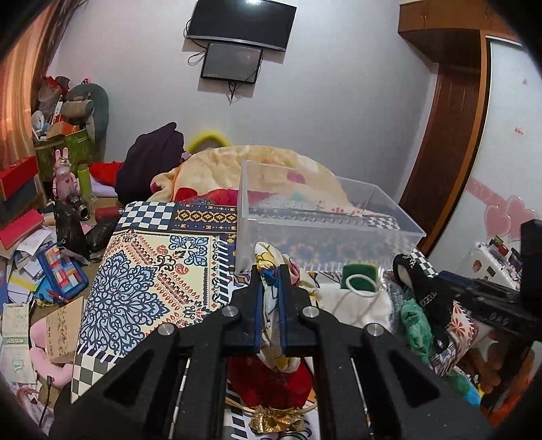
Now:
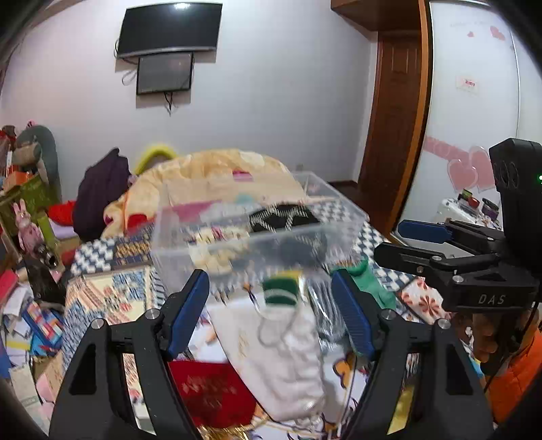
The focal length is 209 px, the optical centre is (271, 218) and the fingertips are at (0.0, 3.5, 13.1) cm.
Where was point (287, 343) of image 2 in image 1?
[364, 322]
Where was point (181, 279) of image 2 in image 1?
[254, 252]
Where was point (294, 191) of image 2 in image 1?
[345, 202]
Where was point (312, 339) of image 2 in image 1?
[388, 321]
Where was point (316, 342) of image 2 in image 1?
[389, 324]
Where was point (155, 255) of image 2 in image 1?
[249, 220]
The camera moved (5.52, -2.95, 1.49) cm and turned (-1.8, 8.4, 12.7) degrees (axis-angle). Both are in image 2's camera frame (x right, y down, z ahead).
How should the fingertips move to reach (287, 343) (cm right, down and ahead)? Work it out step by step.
Same point in image 1: (364, 322)
Lens distortion: too large to triangulate
Depth by eye ≈ 13.2 cm
Right of the camera ≈ 1.2 cm
Down from the camera ≈ 9.0 cm
From the fingertips = (right, down, depth) − fingertips = (1.2, 9.0, 13.2) − (0.0, 3.5, 13.1) = (1.2, 5.5, 0.1) cm
Would closing now pinch that exact spot? no
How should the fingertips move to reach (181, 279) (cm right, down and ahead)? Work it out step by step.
Same point in image 1: (254, 252)
Lens distortion: too large to triangulate
Depth by eye ≈ 19.4 cm
Right of the camera ≈ -9.2 cm
Down from the camera ≈ 6.2 cm
From the fingertips = (right, down, depth) − fingertips = (-9.2, 6.2, 19.4) − (0.0, 3.5, 13.1) = (-9.2, 2.7, 6.3) cm
Would closing now pinch that exact spot? no
